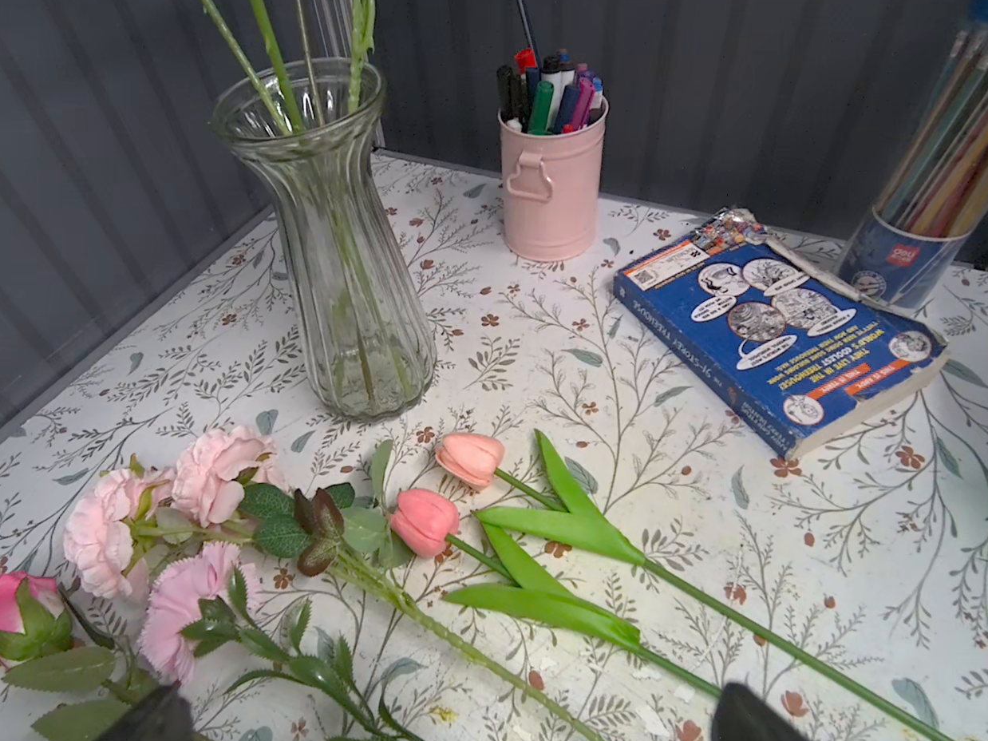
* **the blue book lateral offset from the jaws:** Right 257 mm.
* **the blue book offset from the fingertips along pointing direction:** 289 mm.
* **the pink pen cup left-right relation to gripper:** Right.
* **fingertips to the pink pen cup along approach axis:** 422 mm.
